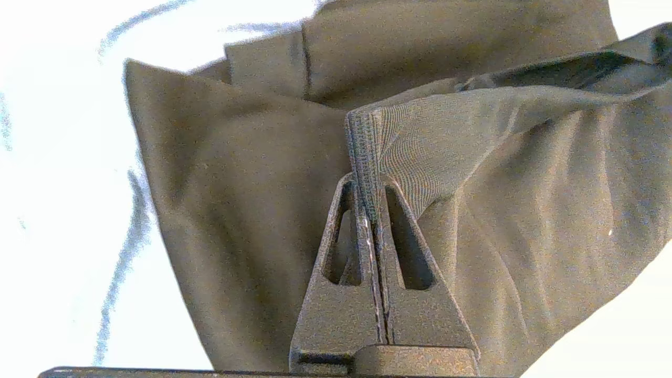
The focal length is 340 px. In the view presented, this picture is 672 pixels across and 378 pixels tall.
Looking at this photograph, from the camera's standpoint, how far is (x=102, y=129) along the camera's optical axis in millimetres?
239

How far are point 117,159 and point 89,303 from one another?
99 mm

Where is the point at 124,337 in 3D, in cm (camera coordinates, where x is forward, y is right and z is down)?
(22.7, -14.3, 9.8)

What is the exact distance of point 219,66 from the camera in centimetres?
27.4

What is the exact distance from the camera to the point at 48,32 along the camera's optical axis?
23.9 centimetres

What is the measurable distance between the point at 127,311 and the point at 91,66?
177 mm

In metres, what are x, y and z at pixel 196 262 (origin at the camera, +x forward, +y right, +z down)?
(0.216, -0.090, 0.045)

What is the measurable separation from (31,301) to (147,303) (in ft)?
0.217

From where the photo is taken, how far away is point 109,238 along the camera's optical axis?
0.231 m

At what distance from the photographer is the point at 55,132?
0.229 meters

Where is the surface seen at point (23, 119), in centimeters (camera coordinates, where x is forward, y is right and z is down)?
(22.5, -20.8, -4.8)

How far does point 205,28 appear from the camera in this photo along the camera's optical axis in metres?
0.280

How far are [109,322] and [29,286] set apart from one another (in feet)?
0.175

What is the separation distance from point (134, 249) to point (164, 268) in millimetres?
24

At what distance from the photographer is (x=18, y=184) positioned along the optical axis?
218 mm

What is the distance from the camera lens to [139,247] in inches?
9.34

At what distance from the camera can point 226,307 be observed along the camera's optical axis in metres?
0.218

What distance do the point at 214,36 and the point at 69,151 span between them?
0.459ft
